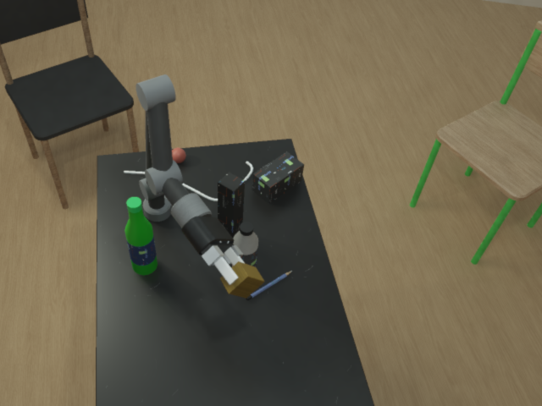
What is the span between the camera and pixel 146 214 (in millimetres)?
1412

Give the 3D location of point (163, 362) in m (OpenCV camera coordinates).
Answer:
(-0.228, 0.337, 1.183)

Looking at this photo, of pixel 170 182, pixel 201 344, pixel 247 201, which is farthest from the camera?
pixel 247 201

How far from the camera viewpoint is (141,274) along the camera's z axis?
1316 millimetres

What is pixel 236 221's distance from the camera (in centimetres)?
134.1

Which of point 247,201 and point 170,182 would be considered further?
point 247,201

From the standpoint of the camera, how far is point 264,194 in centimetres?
147.7

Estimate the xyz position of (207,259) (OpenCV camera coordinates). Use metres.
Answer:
(-0.116, 0.102, 1.016)

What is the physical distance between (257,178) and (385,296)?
1.149m

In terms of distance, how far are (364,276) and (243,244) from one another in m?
1.301

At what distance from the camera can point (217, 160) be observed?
157.7 cm

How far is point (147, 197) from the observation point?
1345mm

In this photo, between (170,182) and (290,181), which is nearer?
(170,182)

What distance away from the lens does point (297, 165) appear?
1494 millimetres

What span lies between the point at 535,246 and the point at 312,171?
1061mm

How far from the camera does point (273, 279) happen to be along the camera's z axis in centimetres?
133.8

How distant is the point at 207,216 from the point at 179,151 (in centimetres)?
50.1

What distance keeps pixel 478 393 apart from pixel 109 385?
4.983 ft

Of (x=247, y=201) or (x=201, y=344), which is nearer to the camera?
(x=201, y=344)

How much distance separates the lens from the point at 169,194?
1.090 metres

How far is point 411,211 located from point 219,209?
1579 millimetres

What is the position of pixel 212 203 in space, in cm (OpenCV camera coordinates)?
(-15.2, 0.1, 147.5)

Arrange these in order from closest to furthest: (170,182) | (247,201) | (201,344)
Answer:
(170,182)
(201,344)
(247,201)
